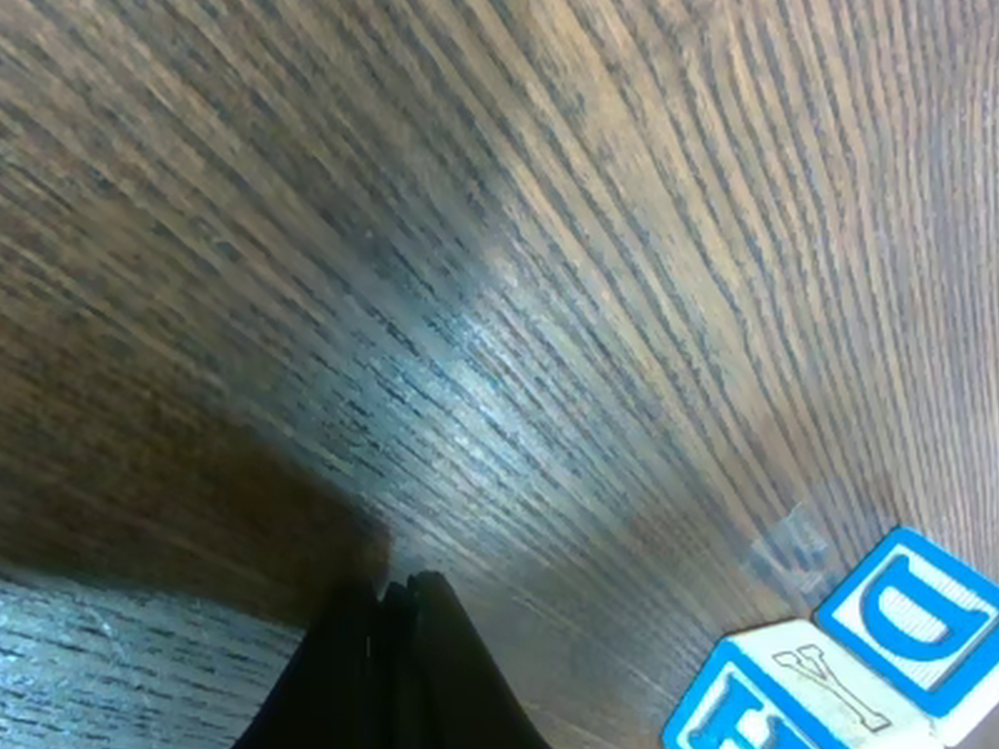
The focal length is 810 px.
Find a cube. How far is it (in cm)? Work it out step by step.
Position in the image: (935, 627)
Edge pixels: (886, 680), (983, 576)
Apparent size = sqrt((983 - 886)**2 + (680 - 576)**2) = 142 px
Physical size ~ 2.9 cm
Depth = focal length * physical size / apparent size = 810 * 2.9 / 142 = 16.5 cm
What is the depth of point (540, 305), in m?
0.088
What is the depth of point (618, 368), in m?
0.101
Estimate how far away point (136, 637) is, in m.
0.083
